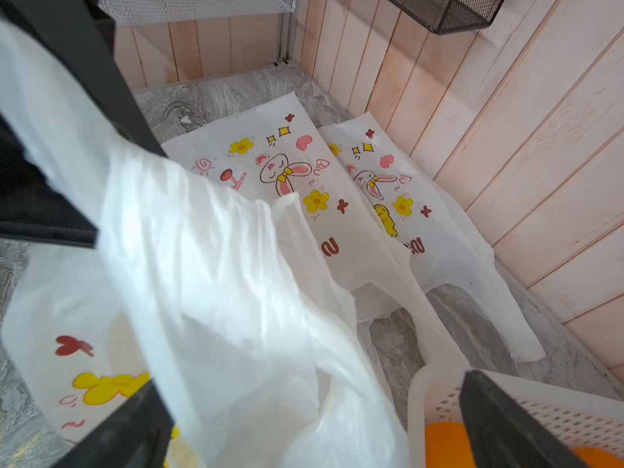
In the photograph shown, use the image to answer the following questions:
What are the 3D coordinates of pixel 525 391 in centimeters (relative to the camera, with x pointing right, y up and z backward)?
(19.3, -13.2, -27.4)

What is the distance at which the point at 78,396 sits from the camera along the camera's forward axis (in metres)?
0.163

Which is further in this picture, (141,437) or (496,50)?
(496,50)

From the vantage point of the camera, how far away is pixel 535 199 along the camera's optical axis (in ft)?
1.445

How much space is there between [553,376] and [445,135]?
36.1 centimetres

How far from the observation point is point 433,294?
1.399 ft

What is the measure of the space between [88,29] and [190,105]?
22.30 inches

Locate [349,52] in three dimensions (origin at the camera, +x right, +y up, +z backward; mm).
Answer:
(77, 351, -604)

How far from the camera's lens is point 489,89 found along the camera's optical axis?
0.424m

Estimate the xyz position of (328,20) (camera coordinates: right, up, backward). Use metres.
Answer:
(0.036, 0.419, -0.612)

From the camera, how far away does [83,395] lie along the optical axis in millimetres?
164

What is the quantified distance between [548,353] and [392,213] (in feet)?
0.904

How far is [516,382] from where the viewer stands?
27.5 centimetres

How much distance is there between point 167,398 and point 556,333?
1.763 ft

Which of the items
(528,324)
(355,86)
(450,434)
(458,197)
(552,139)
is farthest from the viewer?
(355,86)

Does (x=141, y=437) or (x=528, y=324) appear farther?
(x=528, y=324)

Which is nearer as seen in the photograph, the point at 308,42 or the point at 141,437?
the point at 141,437

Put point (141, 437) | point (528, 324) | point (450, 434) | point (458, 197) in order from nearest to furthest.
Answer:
point (141, 437), point (450, 434), point (528, 324), point (458, 197)

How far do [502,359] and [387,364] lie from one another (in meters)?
0.167

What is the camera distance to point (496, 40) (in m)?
0.393

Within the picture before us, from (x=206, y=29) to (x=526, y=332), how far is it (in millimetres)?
747

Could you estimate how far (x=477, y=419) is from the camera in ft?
0.299

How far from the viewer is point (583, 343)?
455 millimetres
